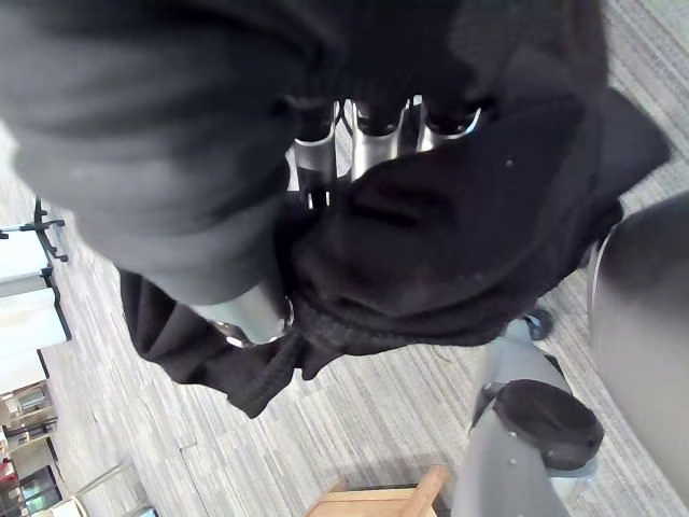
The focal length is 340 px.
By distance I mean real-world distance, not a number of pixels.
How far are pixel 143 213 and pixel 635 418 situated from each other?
0.800 ft

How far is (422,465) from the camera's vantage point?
2.607 ft

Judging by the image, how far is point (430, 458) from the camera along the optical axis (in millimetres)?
780

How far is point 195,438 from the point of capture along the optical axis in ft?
5.26

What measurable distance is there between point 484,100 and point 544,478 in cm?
28.9

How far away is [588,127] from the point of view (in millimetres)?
126

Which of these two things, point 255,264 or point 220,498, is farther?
point 220,498

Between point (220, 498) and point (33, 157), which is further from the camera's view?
point (220, 498)

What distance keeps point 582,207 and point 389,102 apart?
10.7cm

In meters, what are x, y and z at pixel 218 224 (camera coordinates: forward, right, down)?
(0.072, -0.023, -0.011)

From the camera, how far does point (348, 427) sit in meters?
0.90

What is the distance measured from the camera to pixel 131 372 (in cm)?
207.7

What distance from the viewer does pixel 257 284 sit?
9.4 cm

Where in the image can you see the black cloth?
(463,215)

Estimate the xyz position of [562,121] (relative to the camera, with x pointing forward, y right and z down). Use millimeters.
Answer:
(125, 86, -57)

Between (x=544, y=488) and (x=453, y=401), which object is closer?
(x=544, y=488)

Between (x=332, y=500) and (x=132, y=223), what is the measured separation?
102.2 cm

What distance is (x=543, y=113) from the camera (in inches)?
4.94
